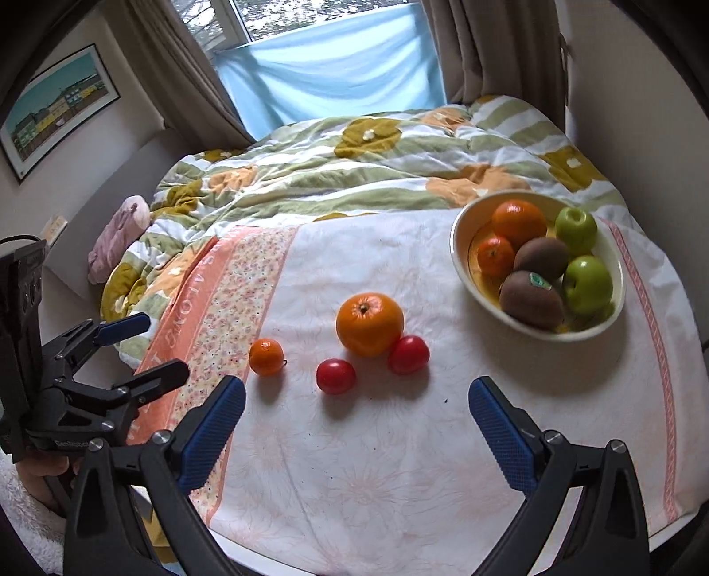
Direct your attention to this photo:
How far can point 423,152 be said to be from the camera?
0.686 metres

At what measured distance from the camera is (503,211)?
232 millimetres

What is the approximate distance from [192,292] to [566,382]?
479mm

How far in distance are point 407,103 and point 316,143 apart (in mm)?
620

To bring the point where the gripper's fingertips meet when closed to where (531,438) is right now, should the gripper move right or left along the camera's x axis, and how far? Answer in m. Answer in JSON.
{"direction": "right", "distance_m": 0.054}

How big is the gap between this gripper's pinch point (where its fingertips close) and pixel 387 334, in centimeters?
8.9

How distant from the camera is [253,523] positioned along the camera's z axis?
17.2 cm

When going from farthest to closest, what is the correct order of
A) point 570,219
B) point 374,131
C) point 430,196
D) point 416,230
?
point 374,131, point 430,196, point 416,230, point 570,219

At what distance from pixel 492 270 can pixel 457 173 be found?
0.553 m

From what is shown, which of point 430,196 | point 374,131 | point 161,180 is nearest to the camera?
point 430,196

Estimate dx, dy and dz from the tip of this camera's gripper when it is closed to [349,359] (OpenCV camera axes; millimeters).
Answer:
(-6, 16, 117)

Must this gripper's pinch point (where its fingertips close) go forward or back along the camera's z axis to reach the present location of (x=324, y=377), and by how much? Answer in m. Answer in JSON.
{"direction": "forward", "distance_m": 0.089}

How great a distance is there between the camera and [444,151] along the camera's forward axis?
2.171 feet

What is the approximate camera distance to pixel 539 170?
0.541 m

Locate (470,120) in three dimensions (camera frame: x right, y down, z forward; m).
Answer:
(0.471, -0.740, 0.849)

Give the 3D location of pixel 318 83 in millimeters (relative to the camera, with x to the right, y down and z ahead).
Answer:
(-192, -1162, 1080)

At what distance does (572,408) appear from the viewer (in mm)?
160

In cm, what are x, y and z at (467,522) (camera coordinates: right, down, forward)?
(8.4, 16.4, 14.0)

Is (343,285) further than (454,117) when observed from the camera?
No

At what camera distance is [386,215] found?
14.01 inches

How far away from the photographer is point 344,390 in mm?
218

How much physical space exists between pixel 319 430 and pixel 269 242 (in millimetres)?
276

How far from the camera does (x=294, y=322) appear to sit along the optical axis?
28.8 cm

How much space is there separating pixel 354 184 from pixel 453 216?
49.6cm

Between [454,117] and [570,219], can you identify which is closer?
[570,219]

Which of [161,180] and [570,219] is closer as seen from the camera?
[570,219]

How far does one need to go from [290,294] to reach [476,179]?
0.602 meters
